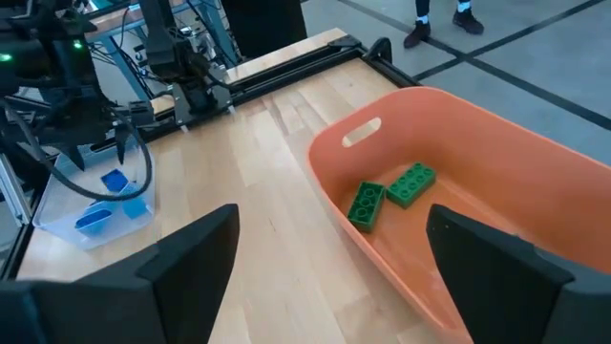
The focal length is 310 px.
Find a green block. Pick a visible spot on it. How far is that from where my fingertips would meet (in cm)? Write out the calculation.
Where the fingertips would meet: at (335, 222), depth ≈ 10.9 cm
Green block: at (416, 180), depth ≈ 40.0 cm
Forward = object depth − fingertip depth = 40.0 − 10.9 = 29.1 cm
Right of the fingertips ≈ 13.5 cm
Down from the fingertips ≈ -0.5 cm
Total distance = √(forward² + right² + down²) = √(29.1² + 13.5² + (-0.5)²) = 32.1 cm
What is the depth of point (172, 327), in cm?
6.7
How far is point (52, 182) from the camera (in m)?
0.489
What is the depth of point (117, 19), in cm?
154.7
